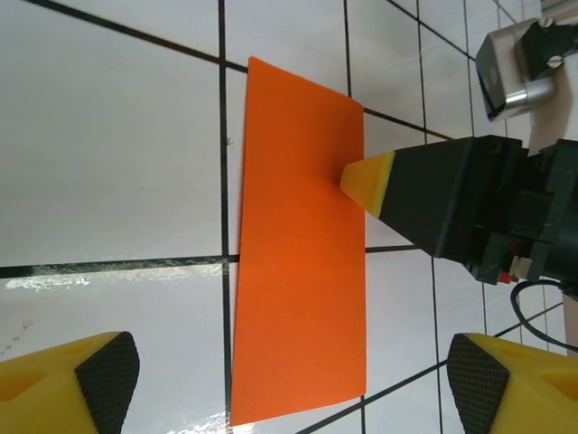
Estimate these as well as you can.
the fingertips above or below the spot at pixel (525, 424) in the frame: Above.
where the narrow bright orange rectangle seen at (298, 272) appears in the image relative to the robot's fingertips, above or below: Above.
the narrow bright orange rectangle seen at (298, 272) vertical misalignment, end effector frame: Down 0.046 m.
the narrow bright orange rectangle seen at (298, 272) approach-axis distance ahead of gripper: 0.101 m.
